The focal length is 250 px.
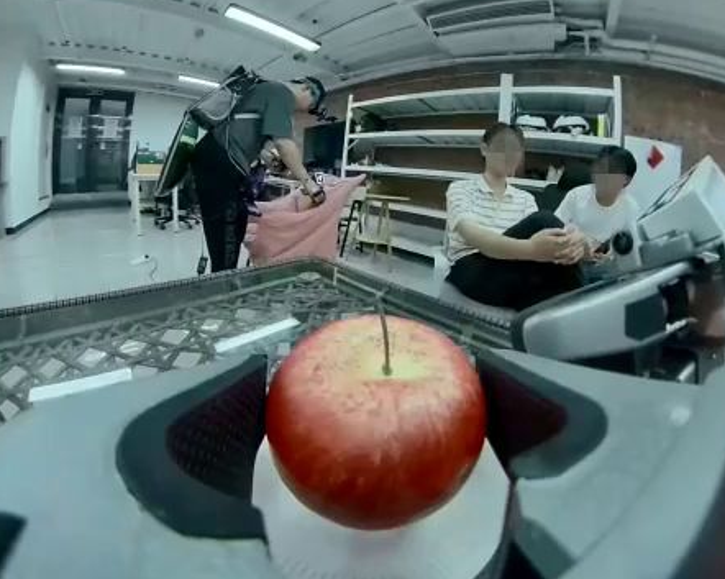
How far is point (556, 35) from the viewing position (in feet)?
3.90

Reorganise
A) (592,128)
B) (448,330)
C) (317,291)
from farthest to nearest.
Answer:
1. (592,128)
2. (317,291)
3. (448,330)

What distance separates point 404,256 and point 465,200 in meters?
2.00

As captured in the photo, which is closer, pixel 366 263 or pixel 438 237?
pixel 366 263

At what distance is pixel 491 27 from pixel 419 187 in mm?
2132

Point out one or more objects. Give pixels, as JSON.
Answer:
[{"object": "apple", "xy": [376, 420]}, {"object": "plate", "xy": [379, 561]}]

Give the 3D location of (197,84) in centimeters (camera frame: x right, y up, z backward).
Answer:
(-366.2, 414.9, -359.0)

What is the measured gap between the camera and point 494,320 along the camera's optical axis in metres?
0.29

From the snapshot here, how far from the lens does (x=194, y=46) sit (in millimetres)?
2388

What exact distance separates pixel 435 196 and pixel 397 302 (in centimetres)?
303.3

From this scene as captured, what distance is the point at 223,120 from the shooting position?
3.105ft

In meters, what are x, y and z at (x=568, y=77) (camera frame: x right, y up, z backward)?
(2.310, 2.213, -1.569)

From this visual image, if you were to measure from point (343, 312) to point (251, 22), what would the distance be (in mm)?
3348

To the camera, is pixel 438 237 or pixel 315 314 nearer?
pixel 315 314

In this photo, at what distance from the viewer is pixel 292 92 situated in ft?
3.42

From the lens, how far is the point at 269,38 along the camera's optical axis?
2162 mm

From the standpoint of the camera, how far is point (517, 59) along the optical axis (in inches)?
70.29

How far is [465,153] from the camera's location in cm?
262.6
